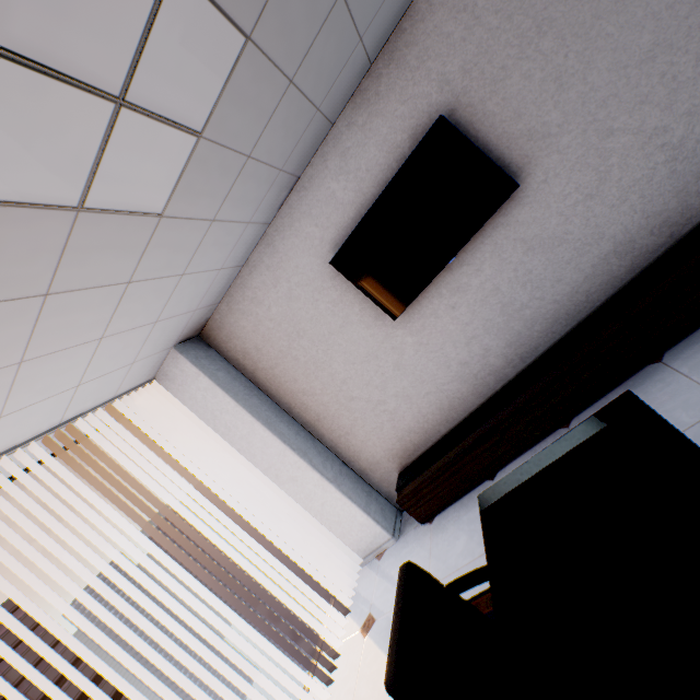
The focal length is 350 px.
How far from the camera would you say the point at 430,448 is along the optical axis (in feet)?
11.7

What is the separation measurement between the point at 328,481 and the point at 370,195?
2764 mm

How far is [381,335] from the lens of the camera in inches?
133

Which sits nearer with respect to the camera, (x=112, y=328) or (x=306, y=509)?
(x=112, y=328)

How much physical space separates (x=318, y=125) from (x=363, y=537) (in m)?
3.86

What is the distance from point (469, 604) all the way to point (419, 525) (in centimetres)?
199

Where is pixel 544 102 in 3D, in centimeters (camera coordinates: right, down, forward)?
(142, -181, 256)

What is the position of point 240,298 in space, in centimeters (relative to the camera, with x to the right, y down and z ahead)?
(-114, -54, 363)

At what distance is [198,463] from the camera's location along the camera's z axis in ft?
12.6

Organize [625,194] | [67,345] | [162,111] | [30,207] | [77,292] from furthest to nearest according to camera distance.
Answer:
1. [625,194]
2. [67,345]
3. [77,292]
4. [162,111]
5. [30,207]

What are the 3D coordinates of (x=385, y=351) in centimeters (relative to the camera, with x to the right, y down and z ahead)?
(35, 2, 342)

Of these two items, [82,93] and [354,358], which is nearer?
[82,93]

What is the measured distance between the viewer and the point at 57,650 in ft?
132

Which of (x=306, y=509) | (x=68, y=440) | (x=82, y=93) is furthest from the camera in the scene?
(x=306, y=509)

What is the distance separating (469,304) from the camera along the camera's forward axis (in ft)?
10.2

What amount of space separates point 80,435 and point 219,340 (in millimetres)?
1516

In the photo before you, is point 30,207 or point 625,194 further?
point 625,194

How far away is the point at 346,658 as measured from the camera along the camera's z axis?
2889 mm

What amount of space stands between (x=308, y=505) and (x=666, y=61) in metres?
4.61

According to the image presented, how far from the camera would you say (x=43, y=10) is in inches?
39.6

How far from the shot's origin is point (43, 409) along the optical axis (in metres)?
2.45

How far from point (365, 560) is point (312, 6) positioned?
4490 millimetres

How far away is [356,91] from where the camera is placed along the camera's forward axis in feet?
9.26
